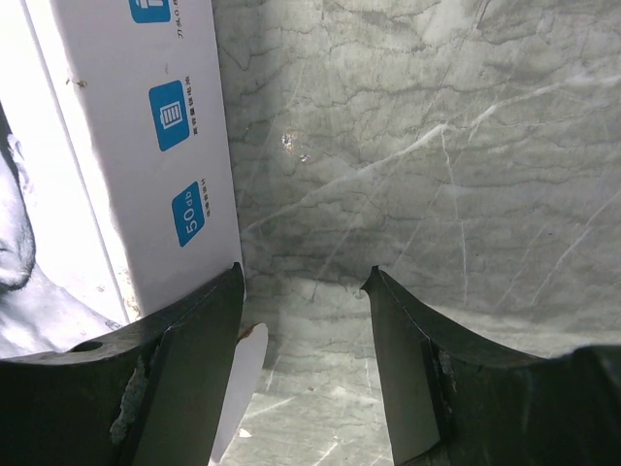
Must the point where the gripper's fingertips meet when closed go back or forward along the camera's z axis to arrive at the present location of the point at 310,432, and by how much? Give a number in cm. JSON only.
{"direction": "forward", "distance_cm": 6.5}

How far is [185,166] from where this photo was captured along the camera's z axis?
11.0cm

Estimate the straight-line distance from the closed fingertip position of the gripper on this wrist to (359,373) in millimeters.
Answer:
63

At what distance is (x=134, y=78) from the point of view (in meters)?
0.086

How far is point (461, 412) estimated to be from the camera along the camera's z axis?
5.5 cm

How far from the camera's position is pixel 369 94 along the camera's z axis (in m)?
0.117

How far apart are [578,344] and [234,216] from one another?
0.140 m

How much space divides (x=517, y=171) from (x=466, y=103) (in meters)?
0.027

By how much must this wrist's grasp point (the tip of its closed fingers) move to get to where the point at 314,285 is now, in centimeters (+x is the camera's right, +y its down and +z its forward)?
(0.4, 0.4, 1.1)

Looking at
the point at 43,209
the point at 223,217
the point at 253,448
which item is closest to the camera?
the point at 43,209

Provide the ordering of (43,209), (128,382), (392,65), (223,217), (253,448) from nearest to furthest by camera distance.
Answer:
(128,382)
(43,209)
(392,65)
(223,217)
(253,448)

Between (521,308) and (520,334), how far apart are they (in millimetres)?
13

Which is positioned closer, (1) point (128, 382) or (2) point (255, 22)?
(1) point (128, 382)

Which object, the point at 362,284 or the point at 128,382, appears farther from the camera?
the point at 362,284

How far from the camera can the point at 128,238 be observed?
0.298 ft

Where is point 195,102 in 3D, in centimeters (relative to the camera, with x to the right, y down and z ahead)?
(-3.6, -3.8, 11.1)

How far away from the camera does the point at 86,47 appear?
0.073m

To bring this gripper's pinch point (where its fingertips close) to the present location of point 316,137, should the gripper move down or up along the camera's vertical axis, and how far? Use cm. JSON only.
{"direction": "up", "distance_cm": 5.0}

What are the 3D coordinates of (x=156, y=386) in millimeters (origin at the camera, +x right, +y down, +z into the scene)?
(-31, 30, 73)

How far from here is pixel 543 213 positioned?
12.2 centimetres

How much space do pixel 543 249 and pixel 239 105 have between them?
0.374 ft

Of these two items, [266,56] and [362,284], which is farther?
[362,284]

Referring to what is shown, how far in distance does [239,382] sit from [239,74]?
0.119 meters

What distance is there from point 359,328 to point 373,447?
8.7cm

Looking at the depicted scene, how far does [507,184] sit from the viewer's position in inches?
4.75

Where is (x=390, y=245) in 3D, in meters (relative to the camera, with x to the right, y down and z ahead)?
(0.027, 0.005, 0.142)

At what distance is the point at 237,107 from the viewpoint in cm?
12.9
